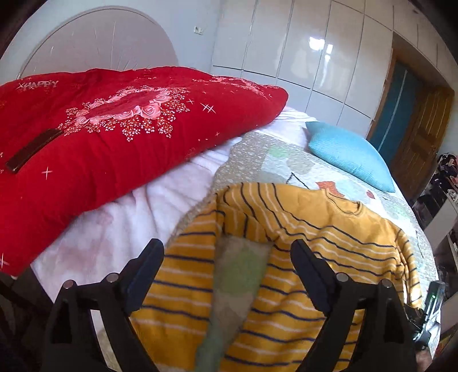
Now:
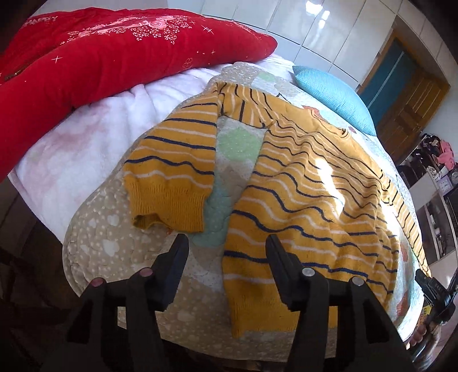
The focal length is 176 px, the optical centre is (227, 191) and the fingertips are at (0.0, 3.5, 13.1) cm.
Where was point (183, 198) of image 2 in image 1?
[180, 343]
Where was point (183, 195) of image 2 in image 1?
[178, 343]
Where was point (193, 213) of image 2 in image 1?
[188, 354]
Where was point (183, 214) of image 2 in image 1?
[180, 355]
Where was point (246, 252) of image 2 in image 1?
out of view
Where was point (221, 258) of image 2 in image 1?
out of view
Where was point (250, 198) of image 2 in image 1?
[242, 344]
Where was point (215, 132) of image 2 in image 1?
[212, 271]
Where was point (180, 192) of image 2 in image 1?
[176, 340]
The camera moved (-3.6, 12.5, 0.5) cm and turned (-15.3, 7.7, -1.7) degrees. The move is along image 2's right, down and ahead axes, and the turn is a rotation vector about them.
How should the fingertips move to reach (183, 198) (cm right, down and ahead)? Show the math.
Match in image 1: (180, 343)
Lens distortion: too large to triangulate
Depth ≈ 16.4 cm
Right of the camera = (x - centre x) · depth / focal length = (183 - 227) · 16.4 / 176 = -4.1 cm
Down from the camera = (y - centre y) · depth / focal length = (198 - 191) · 16.4 / 176 = 0.7 cm
From the fingertips = (right, down, depth) - fingertips = (-4.1, 0.7, 16.4) - (0.0, 3.5, 13.1) = (-4.1, -2.8, 3.3) cm
If I closed now, would that point be between the fingertips? no
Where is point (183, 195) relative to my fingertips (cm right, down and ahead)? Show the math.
Match in image 1: (178, 343)
Lens distortion: too large to triangulate
Depth ≈ 16.5 cm
Right of the camera = (x - centre x) · depth / focal length = (183 - 227) · 16.5 / 176 = -4.1 cm
Down from the camera = (y - centre y) · depth / focal length = (195 - 191) · 16.5 / 176 = 0.4 cm
From the fingertips = (right, down, depth) - fingertips = (-4.1, 0.4, 16.5) - (0.0, 3.5, 13.1) = (-4.1, -3.1, 3.4) cm
If I closed now, would that point be between the fingertips? no
